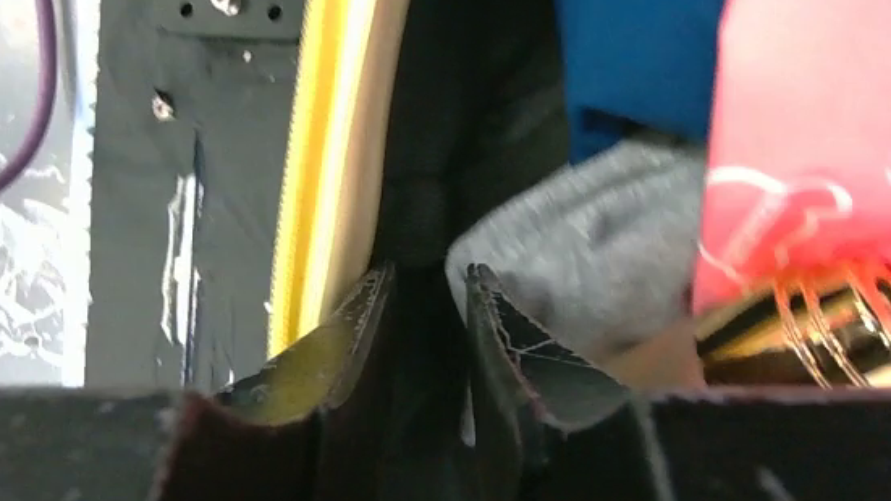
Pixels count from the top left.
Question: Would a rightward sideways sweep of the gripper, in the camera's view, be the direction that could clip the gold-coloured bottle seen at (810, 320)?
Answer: yes

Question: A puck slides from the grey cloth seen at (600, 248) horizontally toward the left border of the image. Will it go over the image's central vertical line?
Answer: yes

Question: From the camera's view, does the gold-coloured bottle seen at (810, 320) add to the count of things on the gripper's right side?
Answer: yes

